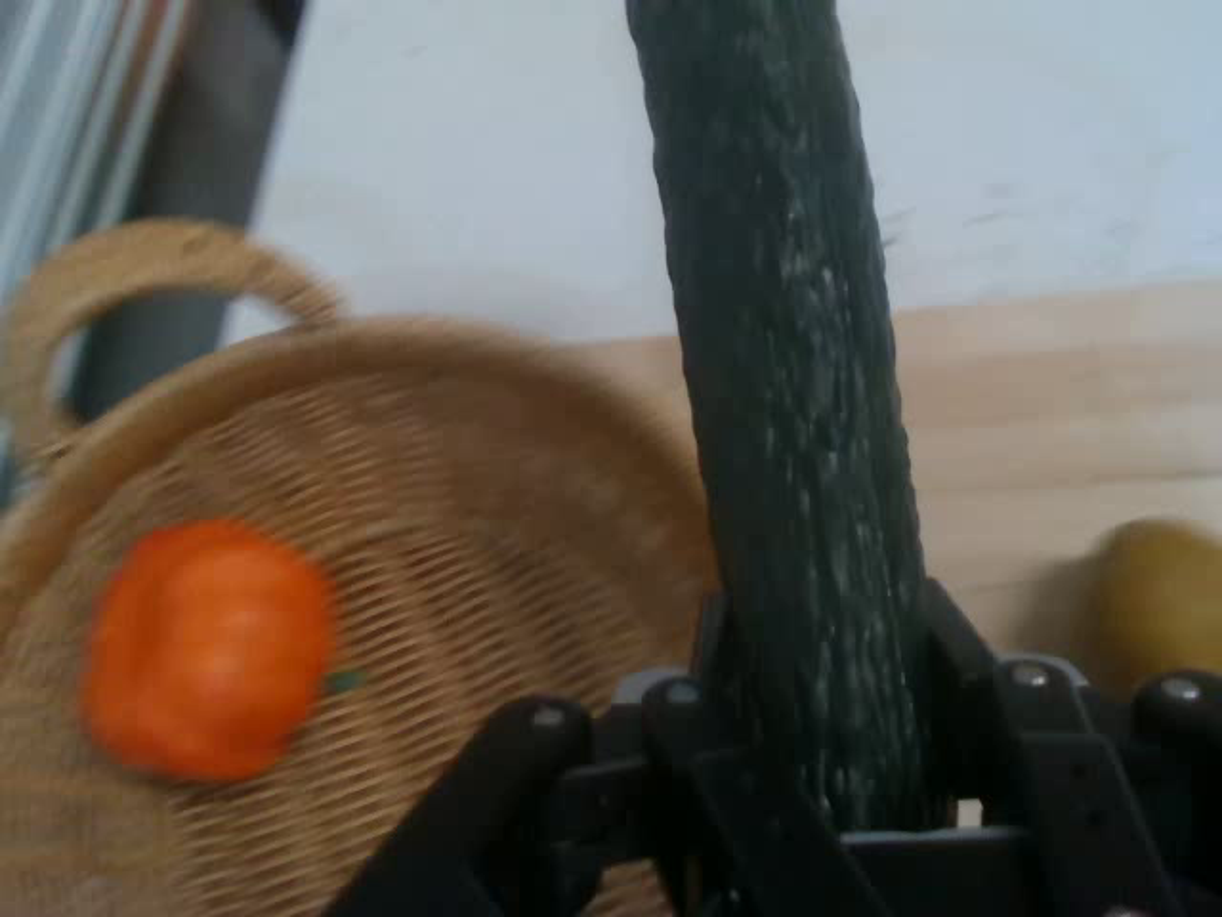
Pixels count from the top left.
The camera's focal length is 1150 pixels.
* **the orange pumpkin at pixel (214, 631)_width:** 7 centimetres
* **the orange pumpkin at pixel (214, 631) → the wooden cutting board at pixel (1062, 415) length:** 27 centimetres
